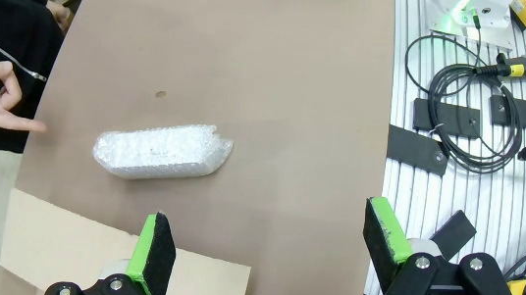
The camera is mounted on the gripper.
Looking at this photo, what's the depth of the wrapped clock at x=163, y=153 (mm)? 442 millimeters
I need the length of the wrapped clock at x=163, y=153. Answer in mm. 192 millimeters
